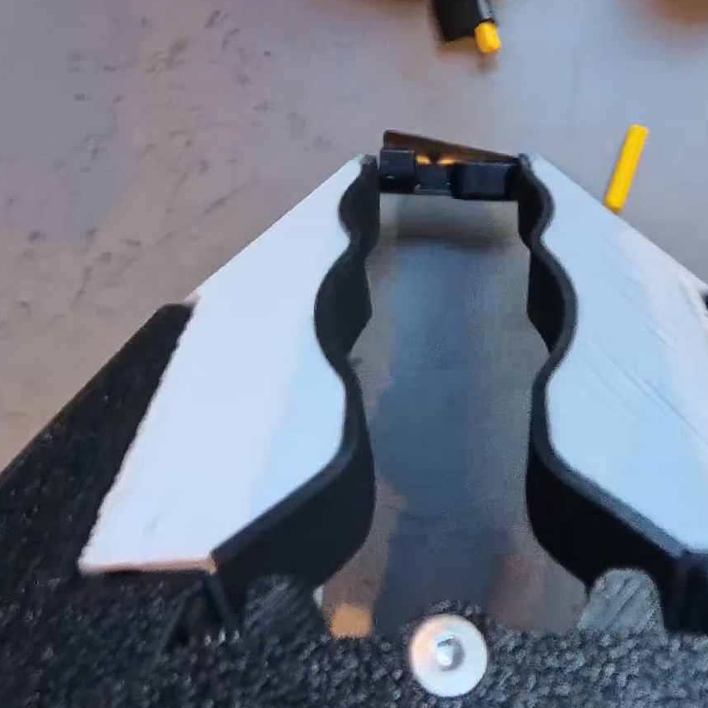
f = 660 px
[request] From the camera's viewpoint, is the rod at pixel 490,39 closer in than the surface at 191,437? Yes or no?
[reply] no
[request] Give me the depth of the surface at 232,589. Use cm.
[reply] 7.1 cm
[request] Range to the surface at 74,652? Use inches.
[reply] 2.6 in
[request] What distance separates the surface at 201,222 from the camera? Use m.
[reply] 0.174 m
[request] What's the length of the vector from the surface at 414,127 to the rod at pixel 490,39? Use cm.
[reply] 3.0 cm
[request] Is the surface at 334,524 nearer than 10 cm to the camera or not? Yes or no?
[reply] yes
